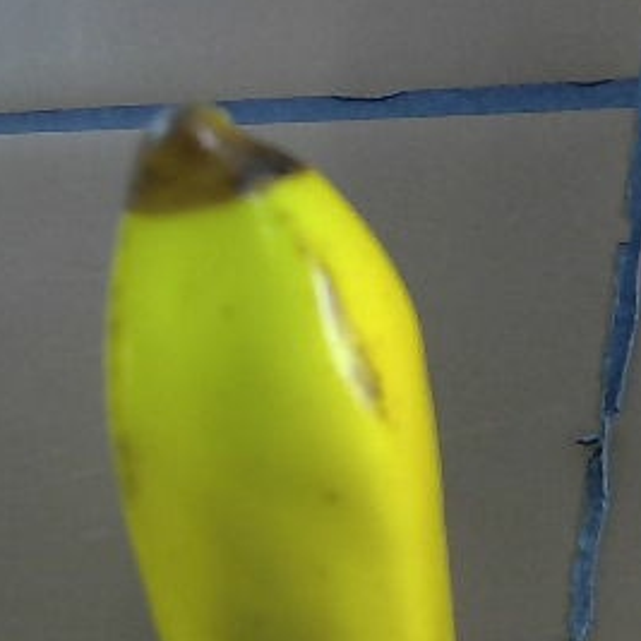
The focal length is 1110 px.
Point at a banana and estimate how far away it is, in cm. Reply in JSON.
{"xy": [267, 385], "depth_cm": 10.0}
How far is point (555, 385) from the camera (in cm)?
34.8
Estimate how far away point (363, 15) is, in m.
0.41
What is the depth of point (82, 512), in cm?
43.4
